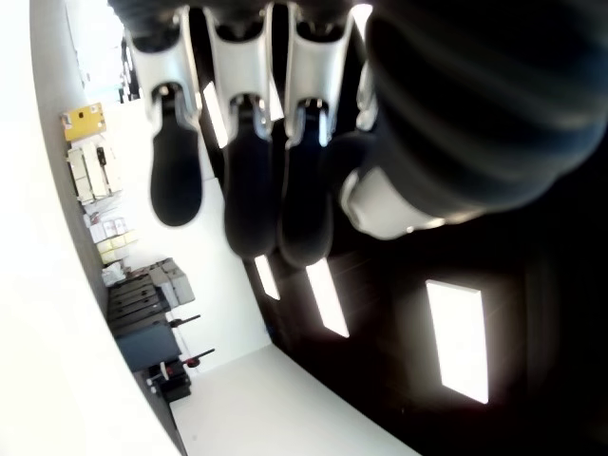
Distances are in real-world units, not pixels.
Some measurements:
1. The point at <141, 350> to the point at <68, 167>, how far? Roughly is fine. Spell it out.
two hundred seventy-four centimetres
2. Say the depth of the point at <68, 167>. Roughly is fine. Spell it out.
four hundred seventy centimetres
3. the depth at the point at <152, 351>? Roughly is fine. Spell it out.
four hundred three centimetres
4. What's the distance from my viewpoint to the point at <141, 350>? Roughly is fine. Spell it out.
three hundred ninety-five centimetres
